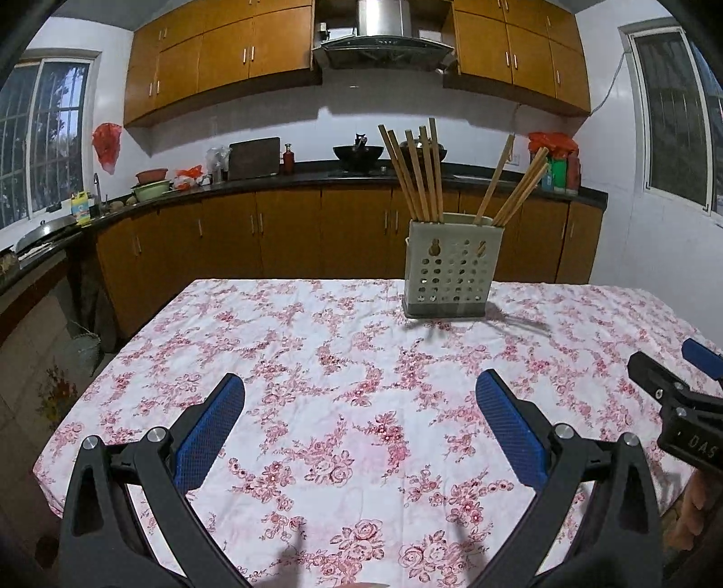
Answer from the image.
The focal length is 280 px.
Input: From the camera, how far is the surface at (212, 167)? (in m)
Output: About 1.782 metres
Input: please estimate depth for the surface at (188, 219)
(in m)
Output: About 1.504 metres
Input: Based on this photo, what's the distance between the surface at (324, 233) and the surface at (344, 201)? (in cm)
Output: About 21.4 centimetres
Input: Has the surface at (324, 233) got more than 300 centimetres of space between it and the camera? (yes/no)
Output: No
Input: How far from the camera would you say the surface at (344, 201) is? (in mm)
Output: About 1462 millimetres
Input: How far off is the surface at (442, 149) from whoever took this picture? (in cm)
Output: About 150.6 centimetres
